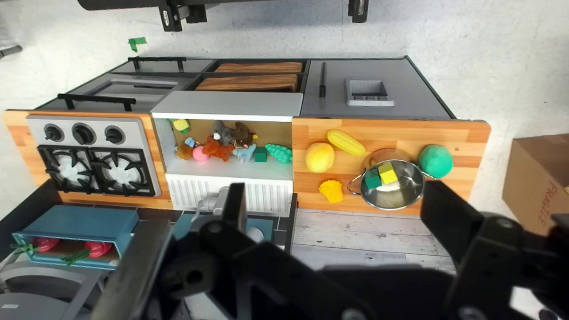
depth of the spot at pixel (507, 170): 129 cm
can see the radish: yes
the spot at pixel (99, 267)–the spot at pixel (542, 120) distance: 150 cm
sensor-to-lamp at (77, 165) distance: no lamp visible
